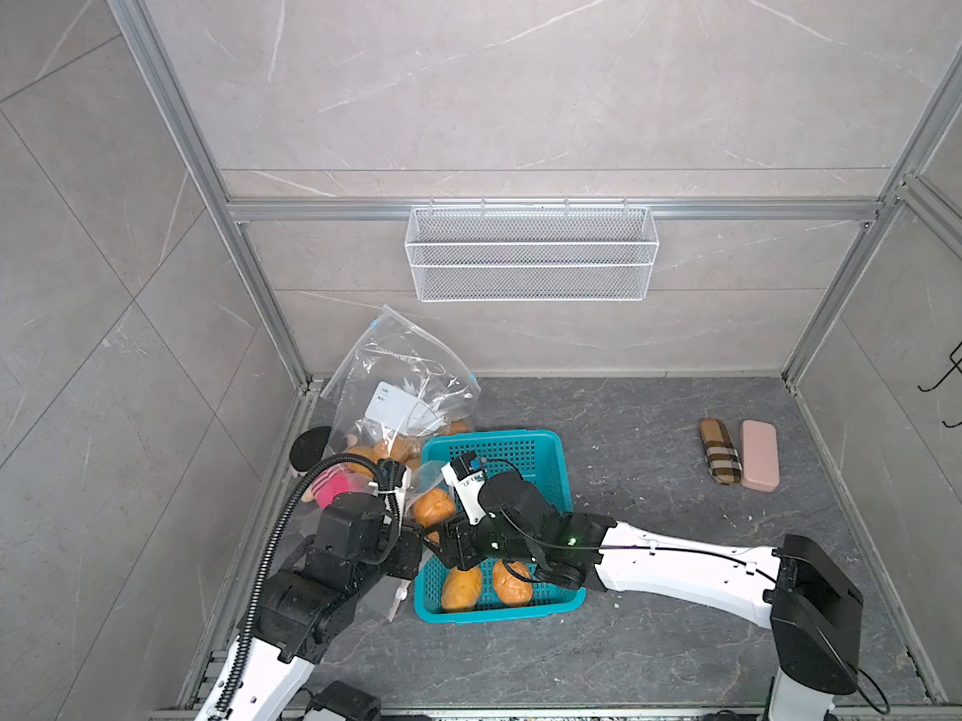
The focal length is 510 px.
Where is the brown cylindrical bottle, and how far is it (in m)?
(723, 458), 1.048 m
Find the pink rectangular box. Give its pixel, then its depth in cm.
(760, 472), 103.1 cm
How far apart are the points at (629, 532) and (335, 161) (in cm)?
78.3
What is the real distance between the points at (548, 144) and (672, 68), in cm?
21.5
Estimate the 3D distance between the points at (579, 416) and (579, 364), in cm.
15.3
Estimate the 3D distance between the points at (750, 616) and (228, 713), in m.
0.47
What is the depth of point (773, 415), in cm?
116.4
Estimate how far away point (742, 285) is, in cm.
108.5
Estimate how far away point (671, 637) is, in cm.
85.2
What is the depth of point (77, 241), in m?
0.65
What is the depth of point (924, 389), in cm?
83.6
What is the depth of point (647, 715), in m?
0.79
